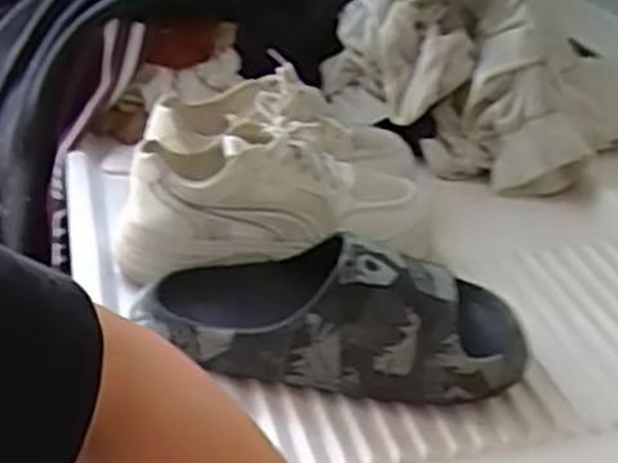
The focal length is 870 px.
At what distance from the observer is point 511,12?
0.854 meters

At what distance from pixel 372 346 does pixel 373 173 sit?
202 mm

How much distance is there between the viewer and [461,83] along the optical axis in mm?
813

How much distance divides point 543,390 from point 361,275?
13.9 cm

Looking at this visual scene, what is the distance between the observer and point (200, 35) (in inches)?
34.89

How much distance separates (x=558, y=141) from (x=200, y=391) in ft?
1.799

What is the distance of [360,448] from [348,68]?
0.452 meters

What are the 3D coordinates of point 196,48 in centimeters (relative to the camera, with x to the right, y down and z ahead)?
(-11.4, -18.7, 88.0)

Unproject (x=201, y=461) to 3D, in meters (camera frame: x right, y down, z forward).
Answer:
(-0.035, 0.074, 0.279)

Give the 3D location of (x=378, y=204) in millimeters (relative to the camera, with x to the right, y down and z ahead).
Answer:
(52, -20, 654)

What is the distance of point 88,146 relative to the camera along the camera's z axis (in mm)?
872

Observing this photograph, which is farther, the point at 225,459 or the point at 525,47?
the point at 525,47

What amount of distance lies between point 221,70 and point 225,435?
0.658 m

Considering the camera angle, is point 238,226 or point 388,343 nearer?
point 388,343

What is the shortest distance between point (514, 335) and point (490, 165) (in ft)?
0.994

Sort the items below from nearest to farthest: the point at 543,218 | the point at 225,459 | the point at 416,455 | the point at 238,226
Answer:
the point at 225,459, the point at 416,455, the point at 238,226, the point at 543,218

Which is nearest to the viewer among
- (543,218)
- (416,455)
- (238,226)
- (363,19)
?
(416,455)

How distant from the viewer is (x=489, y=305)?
59.7 cm

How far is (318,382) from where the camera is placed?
1.791 feet

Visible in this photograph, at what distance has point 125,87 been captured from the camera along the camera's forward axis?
2.838ft

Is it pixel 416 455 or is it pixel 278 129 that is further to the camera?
pixel 278 129

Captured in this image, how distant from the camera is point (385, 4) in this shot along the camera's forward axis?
84.9cm

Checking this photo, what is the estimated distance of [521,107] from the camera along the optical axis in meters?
0.787
